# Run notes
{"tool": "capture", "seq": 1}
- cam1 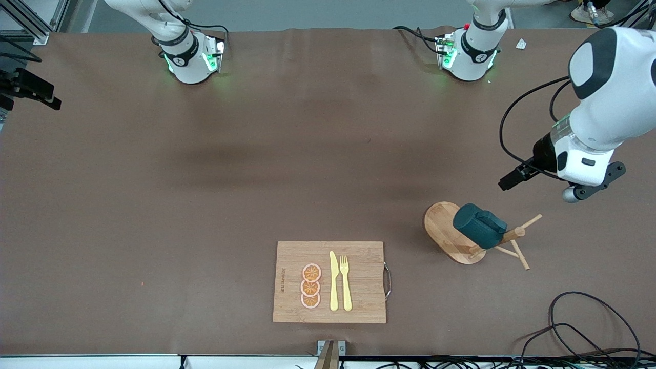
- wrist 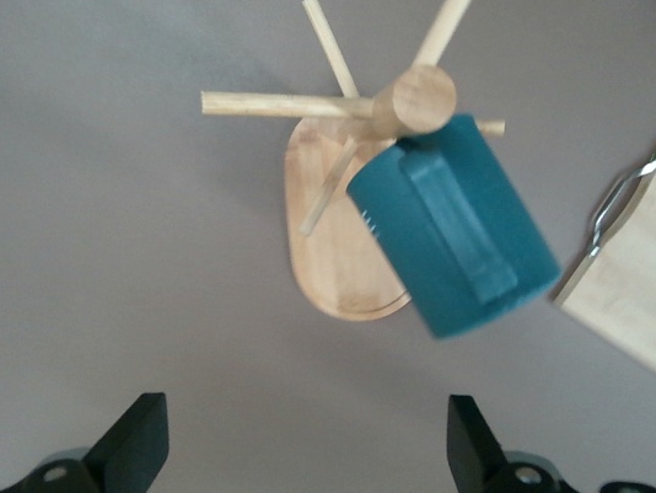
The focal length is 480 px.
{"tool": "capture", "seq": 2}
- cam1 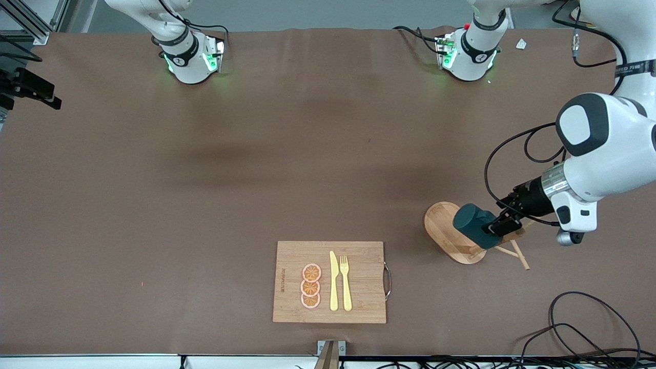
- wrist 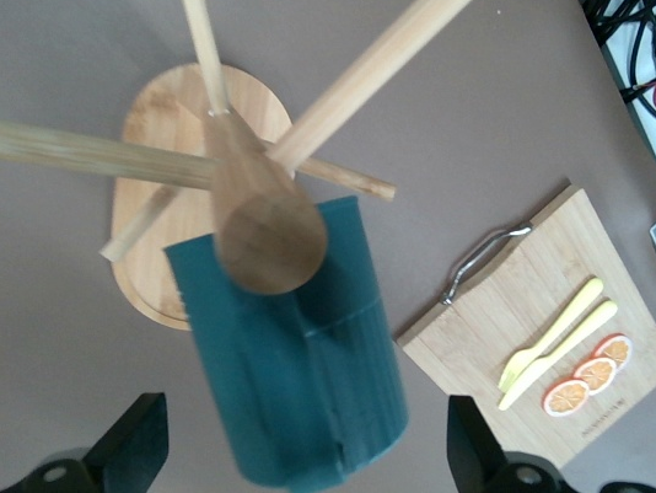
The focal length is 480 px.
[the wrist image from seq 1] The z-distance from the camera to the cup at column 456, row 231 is 205 millimetres.
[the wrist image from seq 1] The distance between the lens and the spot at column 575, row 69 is 462 millimetres.
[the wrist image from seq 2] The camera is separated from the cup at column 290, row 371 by 143 millimetres.
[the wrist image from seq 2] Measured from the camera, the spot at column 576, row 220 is 474 millimetres away.
